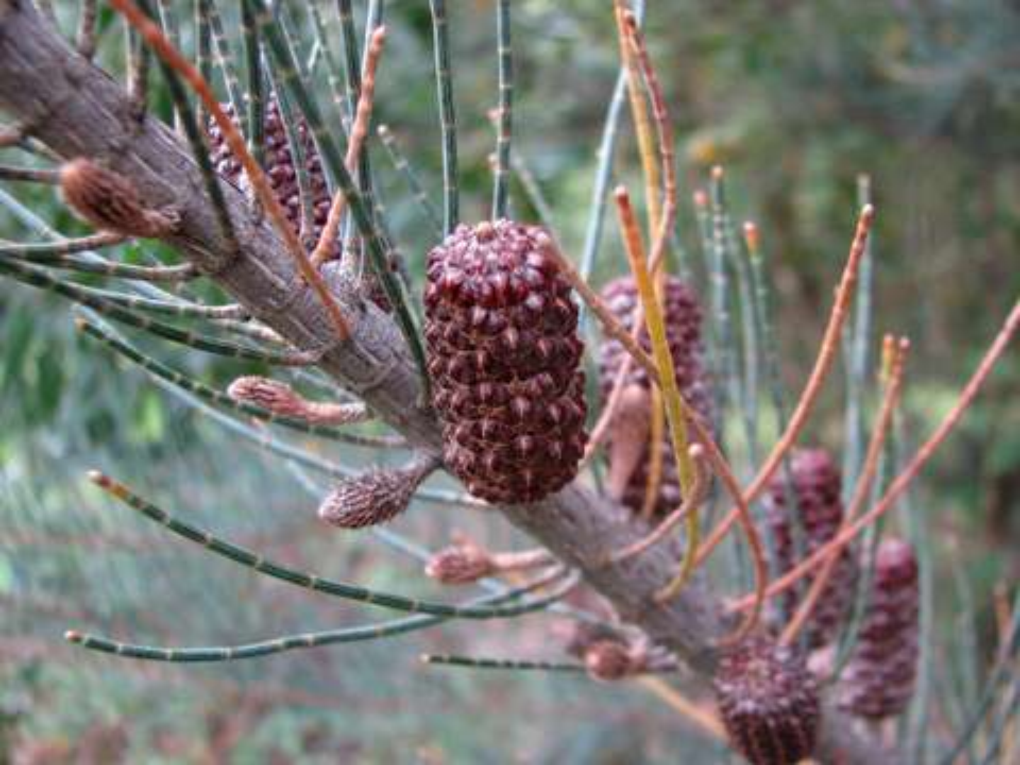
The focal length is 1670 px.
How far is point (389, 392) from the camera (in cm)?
15.8
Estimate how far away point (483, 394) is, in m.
0.149
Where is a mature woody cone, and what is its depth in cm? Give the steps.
Position in the image: (504, 362)
Opposite edges: (485, 222), (523, 500)
Span in pixels = sqrt((523 - 485)^2 + (500 - 222)^2) = 281 px
Physical span ≈ 2.5 cm
Distance = focal length * physical span / span in pixels = 1670 * 2.5 / 281 = 14.9 cm
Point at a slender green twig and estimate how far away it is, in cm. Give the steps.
Position in the image: (328, 583)
Opposite edges: (90, 477), (549, 604)
Span in pixels = sqrt((549 - 90)^2 + (604 - 477)^2) = 476 px
Physical span ≈ 4.3 cm
Distance = focal length * physical span / span in pixels = 1670 * 4.3 / 476 = 15.1 cm
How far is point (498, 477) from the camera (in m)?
0.154
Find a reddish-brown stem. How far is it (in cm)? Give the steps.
Position in the image: (808, 387)
Opposite edges: (702, 562), (872, 209)
Span in pixels = sqrt((872 - 702)^2 + (562 - 209)^2) = 392 px
Physical span ≈ 3.7 cm
Distance = focal length * physical span / span in pixels = 1670 * 3.7 / 392 = 15.8 cm
